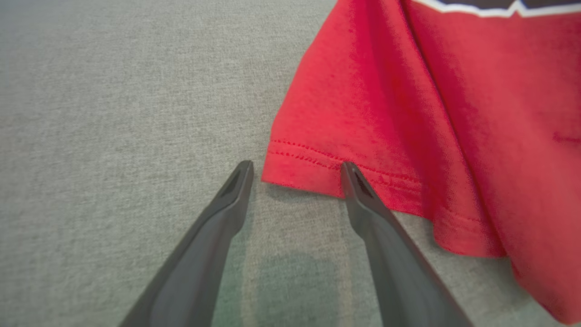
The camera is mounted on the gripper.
The nearer to the camera, of pixel [175, 38] and pixel [144, 267], is pixel [144, 267].
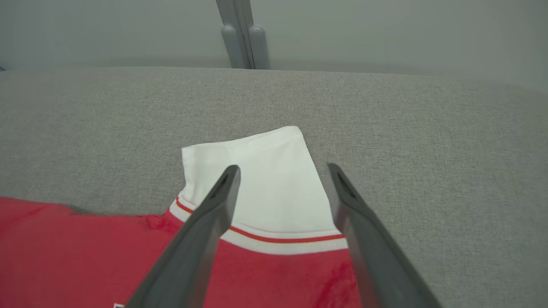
The nearer to the camera, of the plain grey wall near [385, 30] and pixel [253, 279], is pixel [253, 279].
